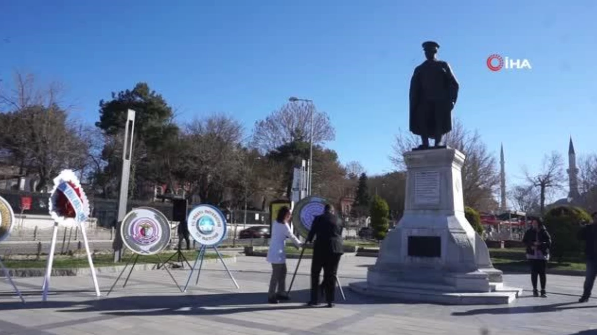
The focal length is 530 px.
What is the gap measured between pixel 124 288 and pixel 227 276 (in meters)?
3.66

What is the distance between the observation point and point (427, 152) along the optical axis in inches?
468

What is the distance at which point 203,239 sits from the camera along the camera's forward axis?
11662 millimetres

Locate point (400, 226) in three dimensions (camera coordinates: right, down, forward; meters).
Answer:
(2.26, 1.31, 11.72)

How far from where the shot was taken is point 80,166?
155 feet

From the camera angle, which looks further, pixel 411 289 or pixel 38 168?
pixel 38 168

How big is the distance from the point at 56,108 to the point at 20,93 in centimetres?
292

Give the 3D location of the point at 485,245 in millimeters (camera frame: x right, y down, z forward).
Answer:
(4090, 1702, 11643)

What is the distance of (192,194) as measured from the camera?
2238 inches

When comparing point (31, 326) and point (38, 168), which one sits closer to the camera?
point (31, 326)

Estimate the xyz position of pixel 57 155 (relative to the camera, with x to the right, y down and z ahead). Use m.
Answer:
(-20.11, -1.01, 44.36)

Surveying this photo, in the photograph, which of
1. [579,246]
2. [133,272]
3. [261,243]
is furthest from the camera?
[261,243]

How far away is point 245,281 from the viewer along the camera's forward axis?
13.4 metres

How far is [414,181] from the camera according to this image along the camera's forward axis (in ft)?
39.4

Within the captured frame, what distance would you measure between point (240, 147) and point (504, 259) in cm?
3700

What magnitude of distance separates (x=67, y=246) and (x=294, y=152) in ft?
118

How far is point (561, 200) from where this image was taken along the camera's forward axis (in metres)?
78.4

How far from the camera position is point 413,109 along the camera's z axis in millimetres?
13064

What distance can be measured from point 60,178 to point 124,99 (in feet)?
156

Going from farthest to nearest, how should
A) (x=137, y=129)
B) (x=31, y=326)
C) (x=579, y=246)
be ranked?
(x=137, y=129) → (x=579, y=246) → (x=31, y=326)

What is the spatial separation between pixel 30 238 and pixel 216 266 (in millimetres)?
22006

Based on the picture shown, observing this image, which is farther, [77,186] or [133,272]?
[133,272]

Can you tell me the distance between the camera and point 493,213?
5951 centimetres
